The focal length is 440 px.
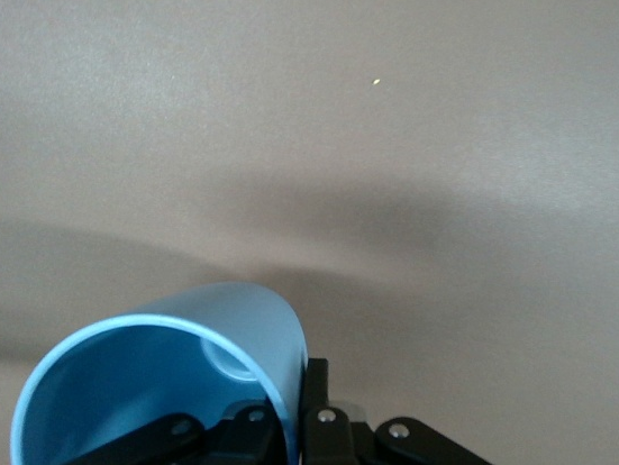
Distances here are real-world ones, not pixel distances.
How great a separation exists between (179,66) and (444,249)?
0.176 m

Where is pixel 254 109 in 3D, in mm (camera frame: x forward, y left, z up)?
(230, 29, 64)

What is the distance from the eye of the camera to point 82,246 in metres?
0.235

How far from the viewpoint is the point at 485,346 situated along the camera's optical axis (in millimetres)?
270

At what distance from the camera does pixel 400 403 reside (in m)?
0.272

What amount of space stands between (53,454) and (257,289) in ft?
0.340

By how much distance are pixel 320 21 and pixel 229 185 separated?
97mm

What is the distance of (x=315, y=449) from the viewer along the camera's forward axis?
4.09 inches

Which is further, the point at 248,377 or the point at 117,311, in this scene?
the point at 117,311

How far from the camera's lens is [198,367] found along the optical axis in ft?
0.676

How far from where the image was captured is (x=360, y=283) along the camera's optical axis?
0.832ft

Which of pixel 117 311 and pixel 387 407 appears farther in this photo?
pixel 387 407

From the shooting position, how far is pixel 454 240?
25.4 cm

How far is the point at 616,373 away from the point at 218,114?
305 millimetres

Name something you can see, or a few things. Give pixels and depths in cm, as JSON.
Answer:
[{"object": "cup", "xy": [158, 384], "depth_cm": 18.3}]

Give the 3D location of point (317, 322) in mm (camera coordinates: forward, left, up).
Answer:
(256, -5, -53)

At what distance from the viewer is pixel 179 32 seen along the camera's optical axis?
0.720ft

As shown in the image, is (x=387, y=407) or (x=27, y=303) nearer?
(x=27, y=303)
